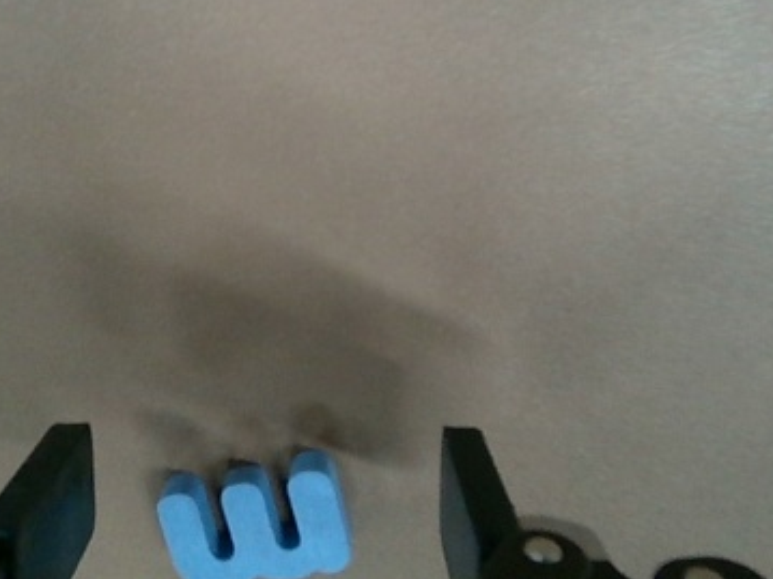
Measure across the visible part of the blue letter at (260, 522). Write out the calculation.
Real span: about 3.7 cm
Endpoints: (164, 539), (342, 508)
Span in the image = sqrt((342 - 164)^2 + (539 - 508)^2) = 181 px
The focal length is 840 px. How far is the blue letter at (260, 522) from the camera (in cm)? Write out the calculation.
Distance = focal length * real span / span in the image = 840 * 3.7 / 181 = 17.2 cm
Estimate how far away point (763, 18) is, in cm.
14.6
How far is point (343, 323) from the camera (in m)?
0.164
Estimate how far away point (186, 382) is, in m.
0.168
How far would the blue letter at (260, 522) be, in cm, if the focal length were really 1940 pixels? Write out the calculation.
Distance = focal length * real span / span in the image = 1940 * 3.7 / 181 = 39.7 cm
